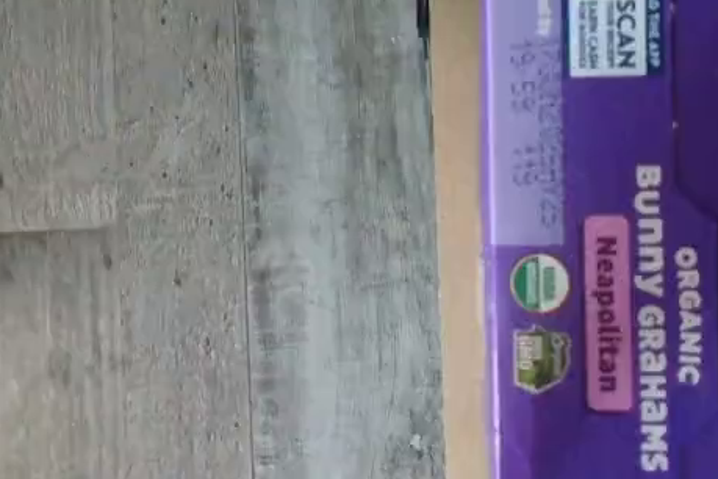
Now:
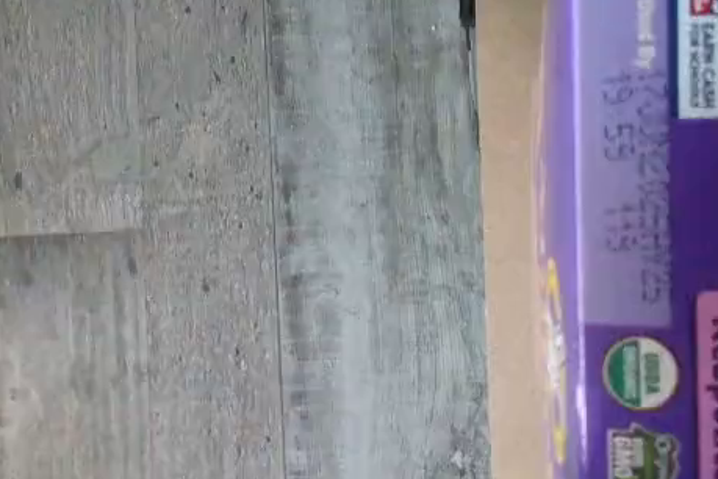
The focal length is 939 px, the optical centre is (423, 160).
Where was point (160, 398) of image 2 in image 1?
[133, 387]
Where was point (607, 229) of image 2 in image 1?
[514, 167]
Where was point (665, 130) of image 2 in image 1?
[559, 87]
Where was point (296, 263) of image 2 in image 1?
[264, 258]
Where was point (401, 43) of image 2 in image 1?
[363, 52]
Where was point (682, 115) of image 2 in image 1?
[573, 74]
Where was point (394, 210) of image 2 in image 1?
[357, 208]
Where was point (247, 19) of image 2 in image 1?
[219, 29]
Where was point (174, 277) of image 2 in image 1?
[148, 272]
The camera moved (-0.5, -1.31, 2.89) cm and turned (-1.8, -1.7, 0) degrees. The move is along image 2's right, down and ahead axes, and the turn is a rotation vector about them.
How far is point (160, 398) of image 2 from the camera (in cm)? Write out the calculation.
Same point in image 1: (133, 387)
Lens distortion: small
With the camera's turn undone = (133, 387) rotated by (1.8, 1.7, 0) degrees = (165, 354)
Shift in y = 354 - 398 = -44 px
Pixels from centre = 354 - 160 = 194 px
Depth = (focal length * move down - pixels from centre * move ahead) / shift = (939 * (-1.31) - 194 * 2.89) / (-44) = (-1230.09 - 560.66) / (-44) = -1790.75 / (-44) = 40.7 cm
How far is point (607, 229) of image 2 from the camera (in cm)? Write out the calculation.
Same point in image 1: (514, 167)
Lens distortion: small
With the camera's turn undone = (514, 167) rotated by (1.8, 1.7, 0) degrees = (542, 137)
Shift in y = 137 - 229 = -92 px
Pixels from centre = 137 - 160 = -23 px
Depth = (focal length * move down - pixels from centre * move ahead) / shift = (939 * (-1.31) - (-23) * 2.89) / (-92) = (-1230.09 - (-66.47)) / (-92) = -1163.62 / (-92) = 12.6 cm
